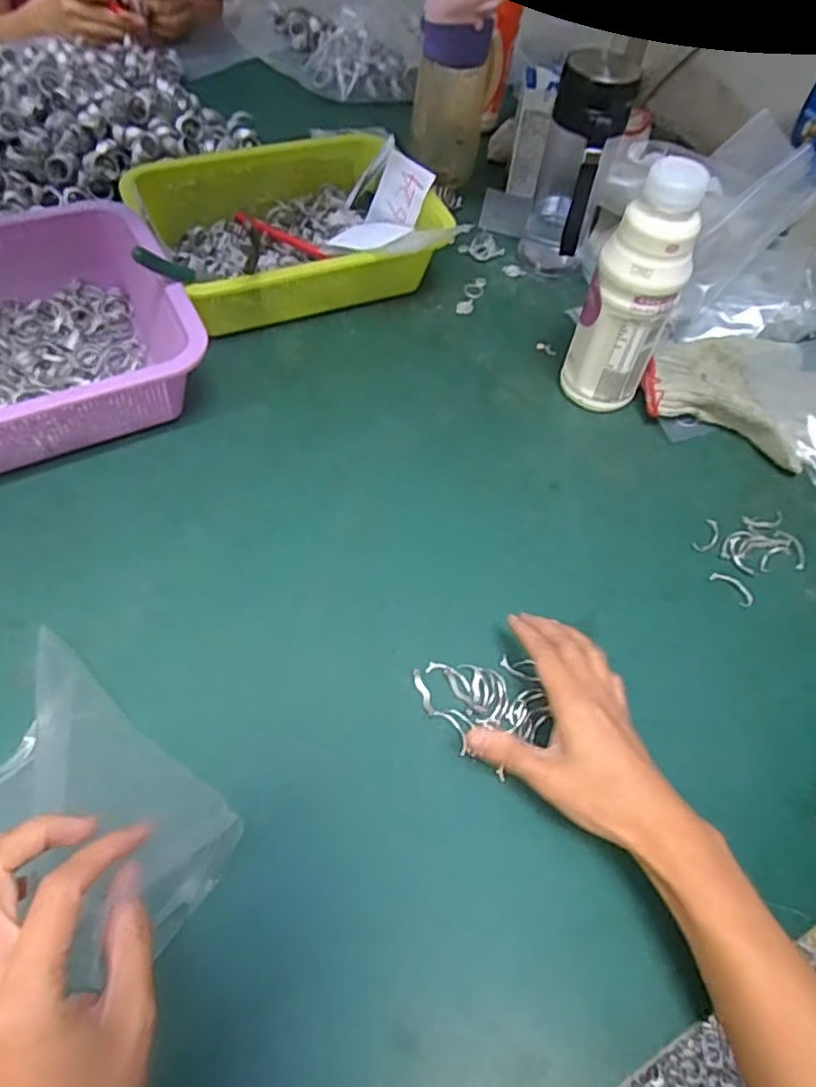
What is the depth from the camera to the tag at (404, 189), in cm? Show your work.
Opposite edges: (397, 149), (370, 223)
Actual size across the line of sight ≈ 7.4 cm
Size in the image = sqrt((397 - 370)^2 + (223 - 149)^2) = 79 px
Focal length ≈ 670 px
Depth = focal length * actual size / size in the image = 670 * 7.4 / 79 = 62.8 cm
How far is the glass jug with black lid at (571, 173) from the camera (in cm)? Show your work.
Opposite edges: (610, 49), (538, 269)
Actual size across the line of sight ≈ 21.7 cm
Size in the image = sqrt((610 - 538)^2 + (269 - 49)^2) = 231 px
Depth = focal length * actual size / size in the image = 670 * 21.7 / 231 = 62.9 cm
